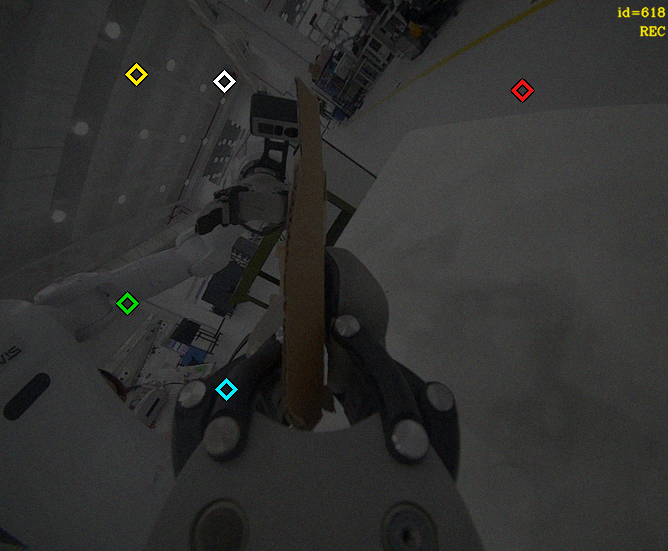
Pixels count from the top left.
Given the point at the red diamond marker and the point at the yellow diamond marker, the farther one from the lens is the point at the yellow diamond marker.
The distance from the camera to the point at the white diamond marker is 236.0 inches.
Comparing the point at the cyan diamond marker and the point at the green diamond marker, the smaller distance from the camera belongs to the point at the cyan diamond marker.
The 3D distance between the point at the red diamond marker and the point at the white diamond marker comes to 274.5 inches.
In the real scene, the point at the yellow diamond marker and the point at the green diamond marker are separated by 220.9 inches, point to point.
